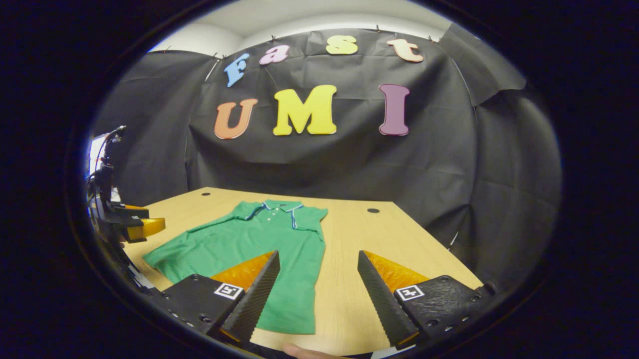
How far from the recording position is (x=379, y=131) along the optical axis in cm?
67.7

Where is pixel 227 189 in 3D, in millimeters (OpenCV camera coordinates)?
(-599, 36, 897)

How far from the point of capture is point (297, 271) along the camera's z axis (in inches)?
10.62

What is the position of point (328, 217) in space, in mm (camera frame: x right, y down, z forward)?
(27, 135, 565)

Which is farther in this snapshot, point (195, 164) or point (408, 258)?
point (195, 164)

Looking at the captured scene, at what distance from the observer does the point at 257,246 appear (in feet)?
1.141

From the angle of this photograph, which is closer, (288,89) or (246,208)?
(246,208)

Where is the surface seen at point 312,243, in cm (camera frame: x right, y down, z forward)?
(-2.2, 17.3, 38.8)

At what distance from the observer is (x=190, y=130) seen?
31.62 inches

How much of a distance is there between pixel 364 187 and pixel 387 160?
0.195 metres

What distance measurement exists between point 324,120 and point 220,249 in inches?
28.73

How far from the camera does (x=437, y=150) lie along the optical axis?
60.1 cm

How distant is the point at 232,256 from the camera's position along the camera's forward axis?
0.942ft

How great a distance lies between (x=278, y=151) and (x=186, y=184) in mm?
767

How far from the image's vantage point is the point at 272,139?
2.596ft

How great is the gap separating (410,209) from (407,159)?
27.8 centimetres

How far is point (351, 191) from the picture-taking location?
80.0 centimetres

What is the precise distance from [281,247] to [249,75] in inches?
45.67

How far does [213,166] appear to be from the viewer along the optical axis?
0.875m

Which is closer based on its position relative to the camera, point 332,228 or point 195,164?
point 332,228

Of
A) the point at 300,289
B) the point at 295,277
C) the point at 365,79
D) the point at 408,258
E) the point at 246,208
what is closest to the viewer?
the point at 300,289

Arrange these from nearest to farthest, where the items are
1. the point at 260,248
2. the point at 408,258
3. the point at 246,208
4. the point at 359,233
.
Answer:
the point at 408,258
the point at 260,248
the point at 359,233
the point at 246,208

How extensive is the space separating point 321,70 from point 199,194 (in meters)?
1.048
